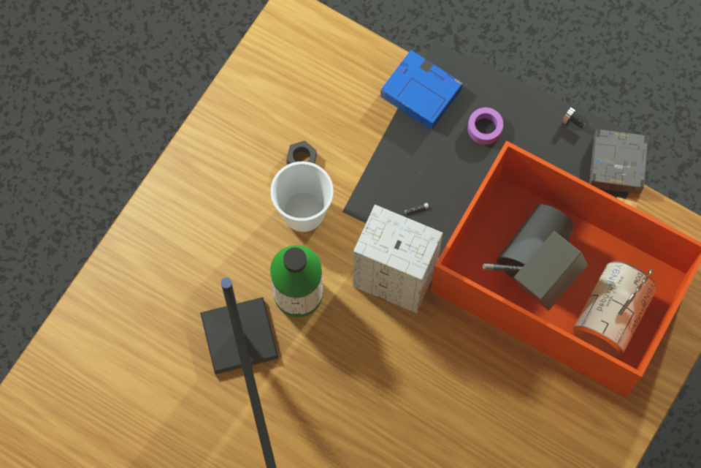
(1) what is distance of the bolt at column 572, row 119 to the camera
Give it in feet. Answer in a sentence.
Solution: The bolt at column 572, row 119 is at a depth of 7.5 ft.
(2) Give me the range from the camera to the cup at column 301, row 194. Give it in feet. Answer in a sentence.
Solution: In camera coordinates, the cup at column 301, row 194 has a depth of 7.4 ft.
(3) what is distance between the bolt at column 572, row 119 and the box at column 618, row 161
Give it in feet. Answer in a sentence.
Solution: The distance from the bolt at column 572, row 119 to the box at column 618, row 161 is 0.3 ft.
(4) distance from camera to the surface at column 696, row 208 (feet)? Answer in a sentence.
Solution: The picture puts the surface at column 696, row 208 at a depth of 9.9 ft.
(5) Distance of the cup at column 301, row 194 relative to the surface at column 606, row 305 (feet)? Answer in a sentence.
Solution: The real-world distance between the surface at column 606, row 305 and the cup at column 301, row 194 is approximately 1.5 ft.
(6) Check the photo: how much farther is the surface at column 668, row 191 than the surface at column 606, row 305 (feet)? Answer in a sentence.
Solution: Taking the surface at column 606, row 305 as the reference, the surface at column 668, row 191 is farther away by 3.0 ft.
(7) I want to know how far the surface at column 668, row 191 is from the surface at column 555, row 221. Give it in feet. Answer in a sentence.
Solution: Measured in 3D, the distance from the surface at column 668, row 191 to the surface at column 555, row 221 is 3.0 ft.
